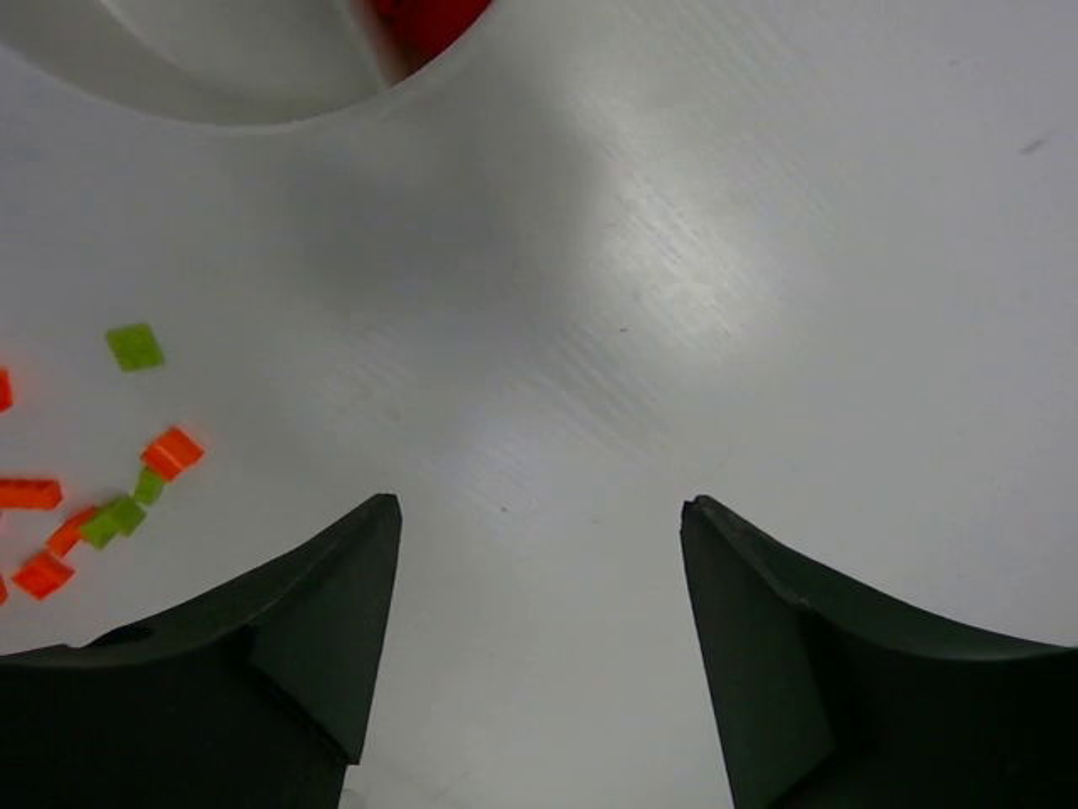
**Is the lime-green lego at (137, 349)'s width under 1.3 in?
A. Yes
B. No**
A. Yes

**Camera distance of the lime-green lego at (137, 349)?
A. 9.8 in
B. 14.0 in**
A. 9.8 in

